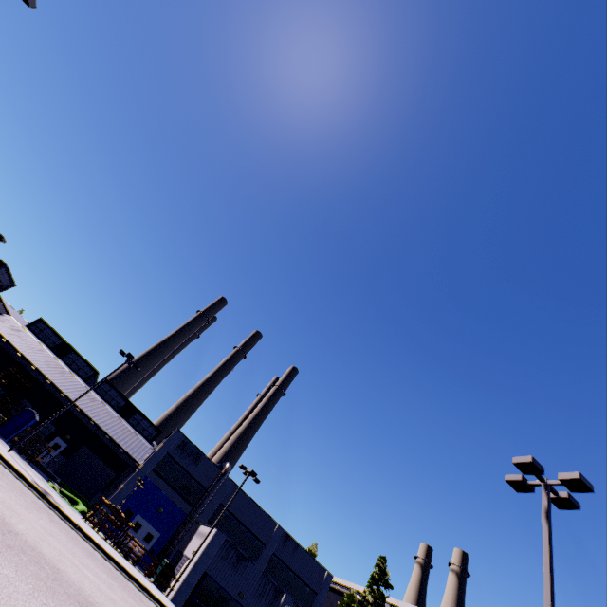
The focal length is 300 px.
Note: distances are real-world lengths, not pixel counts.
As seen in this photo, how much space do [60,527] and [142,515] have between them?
16862mm

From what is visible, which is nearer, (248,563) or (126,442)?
(248,563)

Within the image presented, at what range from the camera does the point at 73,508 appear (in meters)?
25.2

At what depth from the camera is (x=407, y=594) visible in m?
53.7

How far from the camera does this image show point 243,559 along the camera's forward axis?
25.4 meters

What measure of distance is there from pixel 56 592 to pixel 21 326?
40.6 metres

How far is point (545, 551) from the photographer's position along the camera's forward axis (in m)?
9.05

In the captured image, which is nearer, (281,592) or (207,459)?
(281,592)

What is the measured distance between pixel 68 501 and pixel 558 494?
34.0 m

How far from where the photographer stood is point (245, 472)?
95.3 ft

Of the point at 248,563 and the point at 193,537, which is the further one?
the point at 193,537

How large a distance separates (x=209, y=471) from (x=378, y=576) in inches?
857

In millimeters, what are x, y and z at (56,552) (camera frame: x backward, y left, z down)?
(-11438, 9311, 9382)

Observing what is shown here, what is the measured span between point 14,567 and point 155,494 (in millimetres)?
27669

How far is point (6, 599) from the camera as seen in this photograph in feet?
19.7

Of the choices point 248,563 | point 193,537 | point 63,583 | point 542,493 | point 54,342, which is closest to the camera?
point 63,583

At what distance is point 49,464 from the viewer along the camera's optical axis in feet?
103

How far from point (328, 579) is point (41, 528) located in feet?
113

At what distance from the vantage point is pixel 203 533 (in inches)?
1087

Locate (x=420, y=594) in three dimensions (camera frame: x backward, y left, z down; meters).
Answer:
(-53.16, -20.51, 50.91)

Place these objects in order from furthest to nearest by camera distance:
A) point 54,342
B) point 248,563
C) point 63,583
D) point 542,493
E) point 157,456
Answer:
point 54,342 > point 157,456 > point 248,563 > point 542,493 > point 63,583

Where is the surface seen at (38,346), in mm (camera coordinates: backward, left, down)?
(-36438, 31826, 5181)

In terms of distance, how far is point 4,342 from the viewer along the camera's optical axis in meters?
36.1
